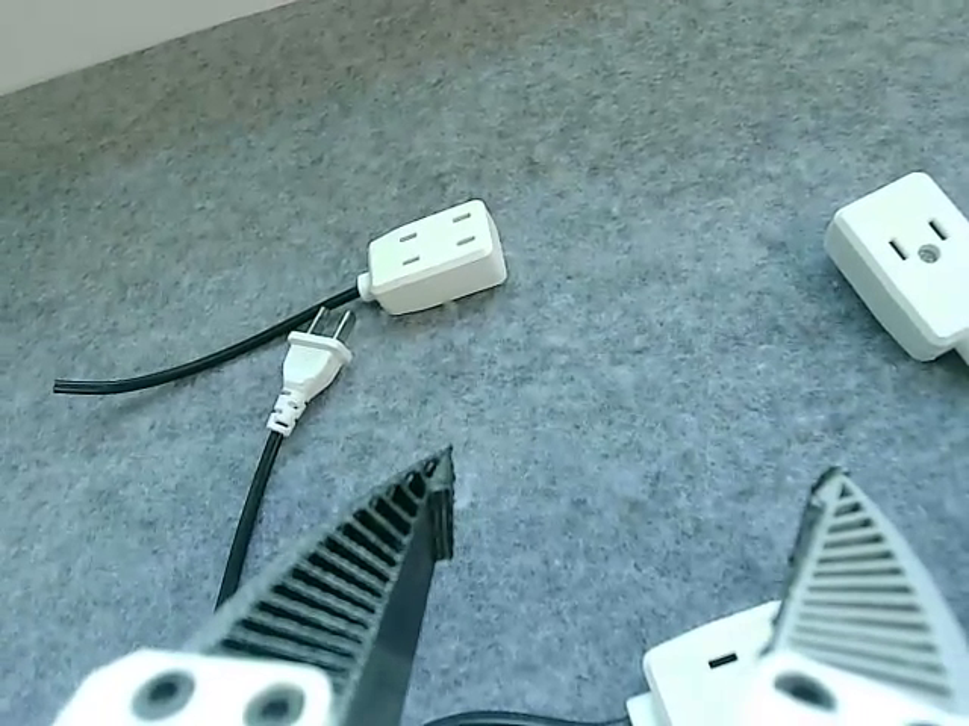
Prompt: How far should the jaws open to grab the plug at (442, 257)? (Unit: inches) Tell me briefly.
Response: The physical width of the plug at (442, 257) comes out to 1.2 in.

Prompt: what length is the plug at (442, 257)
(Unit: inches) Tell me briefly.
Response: The overall length of the plug at (442, 257) works out to 2.2 in.

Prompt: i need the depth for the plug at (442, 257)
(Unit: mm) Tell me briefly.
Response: Measured from the camera, the plug at (442, 257) is 239 mm away.

